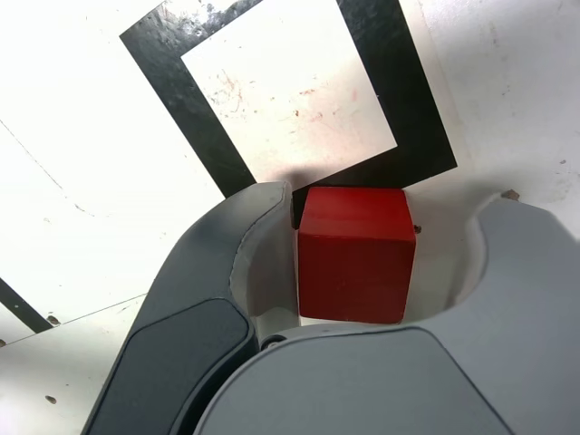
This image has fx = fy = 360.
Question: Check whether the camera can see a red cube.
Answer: Yes

